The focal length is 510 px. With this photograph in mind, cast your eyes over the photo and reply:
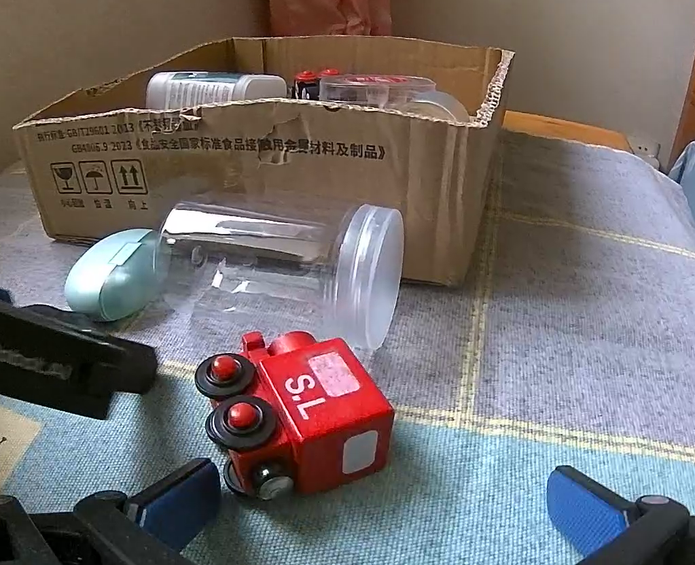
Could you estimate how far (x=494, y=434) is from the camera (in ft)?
0.521

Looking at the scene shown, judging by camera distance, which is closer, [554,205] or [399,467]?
[399,467]

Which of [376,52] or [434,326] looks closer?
[434,326]

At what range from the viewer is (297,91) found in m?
0.385

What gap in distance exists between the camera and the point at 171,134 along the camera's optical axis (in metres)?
0.210

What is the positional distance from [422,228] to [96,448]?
0.150 meters

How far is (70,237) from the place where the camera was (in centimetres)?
26.8

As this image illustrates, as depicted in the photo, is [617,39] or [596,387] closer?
[596,387]

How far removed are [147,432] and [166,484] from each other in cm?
6.6

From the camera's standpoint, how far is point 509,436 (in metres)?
0.158

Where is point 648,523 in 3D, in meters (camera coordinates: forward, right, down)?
(0.070, 0.053, 0.041)

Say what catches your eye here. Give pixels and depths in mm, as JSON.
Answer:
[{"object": "red toy train", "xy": [301, 415], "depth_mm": 133}]

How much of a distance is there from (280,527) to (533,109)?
1.224 m

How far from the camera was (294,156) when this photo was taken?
0.654 feet

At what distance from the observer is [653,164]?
1.069 metres

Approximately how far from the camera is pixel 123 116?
211 mm

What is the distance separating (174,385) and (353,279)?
81 millimetres

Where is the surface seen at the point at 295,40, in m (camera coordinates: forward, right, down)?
(0.408, -0.048, -0.214)
